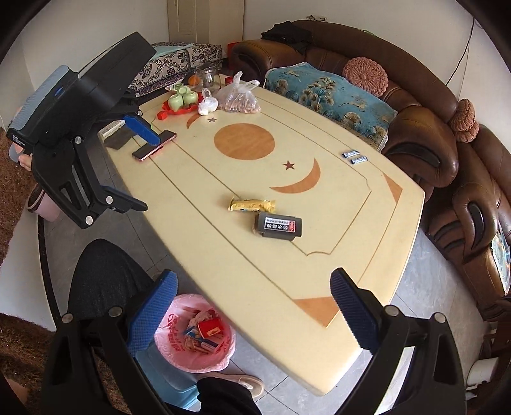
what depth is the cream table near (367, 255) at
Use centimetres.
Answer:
42.9 centimetres
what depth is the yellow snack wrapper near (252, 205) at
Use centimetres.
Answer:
45.1 centimetres
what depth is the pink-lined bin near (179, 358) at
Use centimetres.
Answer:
46.8 centimetres
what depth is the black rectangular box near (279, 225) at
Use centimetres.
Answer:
43.3 centimetres
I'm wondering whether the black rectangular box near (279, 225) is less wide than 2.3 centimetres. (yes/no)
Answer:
no
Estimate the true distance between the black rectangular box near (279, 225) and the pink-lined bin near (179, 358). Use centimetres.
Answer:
52.0 centimetres
